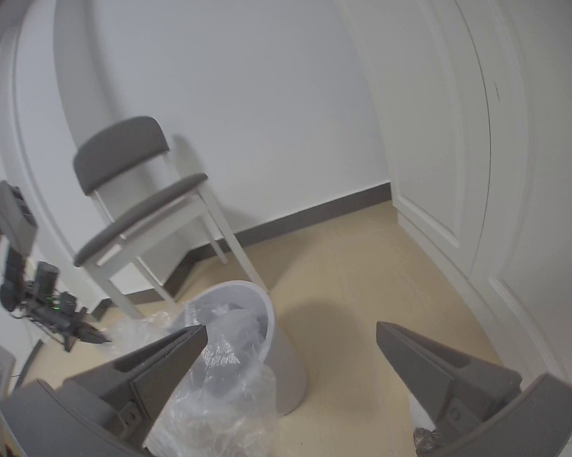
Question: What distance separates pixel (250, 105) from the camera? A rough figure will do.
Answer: Approx. 26 inches

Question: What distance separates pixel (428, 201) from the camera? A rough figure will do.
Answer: Approx. 15 inches

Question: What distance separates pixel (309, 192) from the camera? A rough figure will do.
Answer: Approx. 33 inches

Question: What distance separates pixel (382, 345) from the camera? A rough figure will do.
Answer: Approx. 3 inches

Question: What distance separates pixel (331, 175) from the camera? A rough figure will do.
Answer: Approx. 31 inches

